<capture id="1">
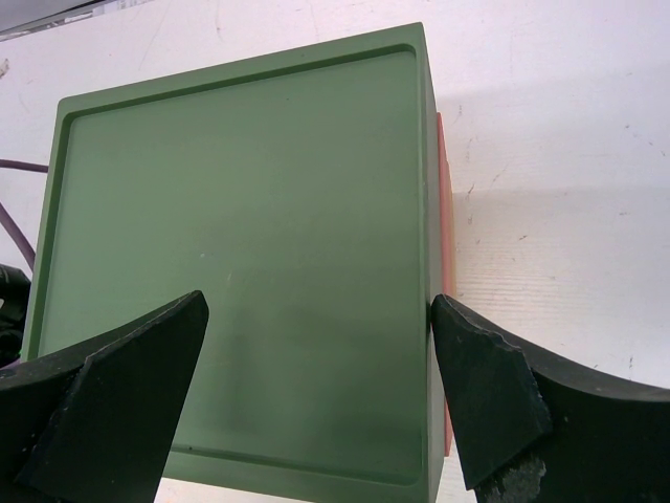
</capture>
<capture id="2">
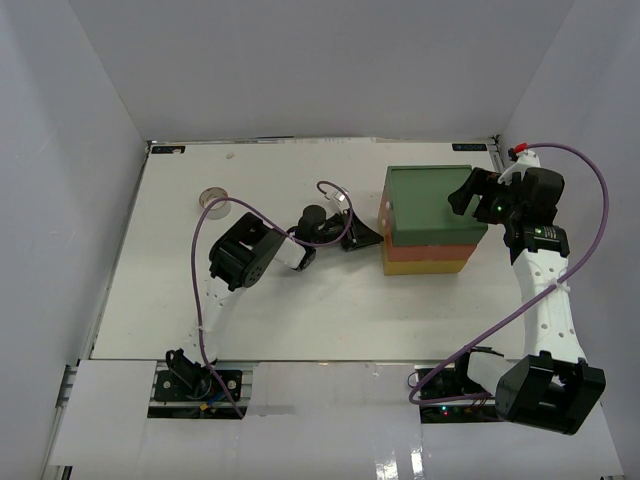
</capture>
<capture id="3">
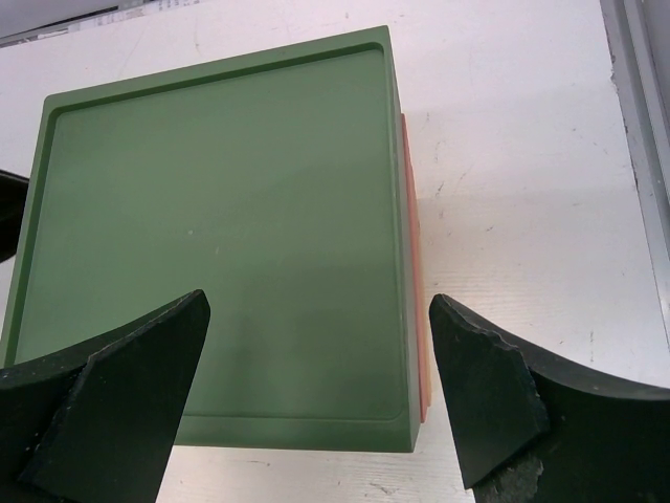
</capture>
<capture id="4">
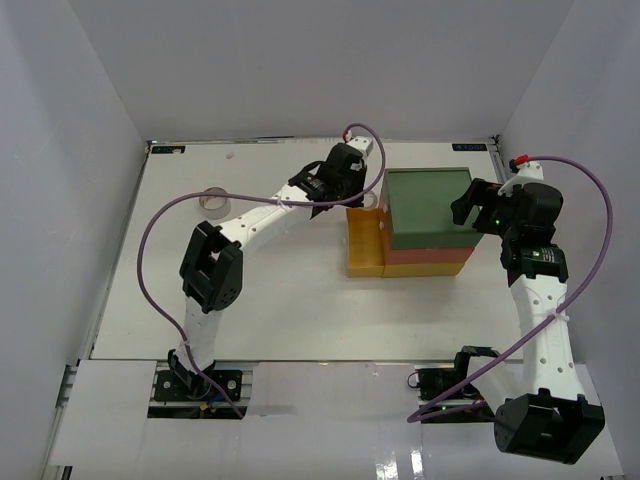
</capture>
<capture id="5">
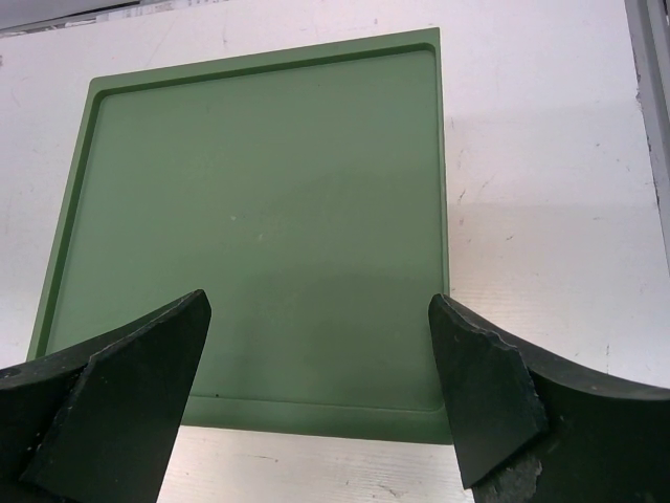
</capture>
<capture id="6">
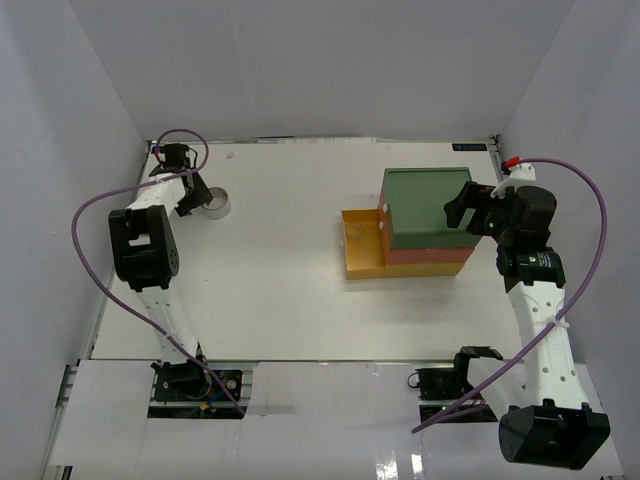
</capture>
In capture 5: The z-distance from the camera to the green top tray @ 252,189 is 7.7 in.
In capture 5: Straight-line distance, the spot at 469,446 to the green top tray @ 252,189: 5.6 in.
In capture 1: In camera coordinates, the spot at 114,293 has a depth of 7.6 in.
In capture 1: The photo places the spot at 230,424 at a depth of 6.3 in.
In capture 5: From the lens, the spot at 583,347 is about 13.4 in away.
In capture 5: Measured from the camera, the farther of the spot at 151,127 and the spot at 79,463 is the spot at 151,127.
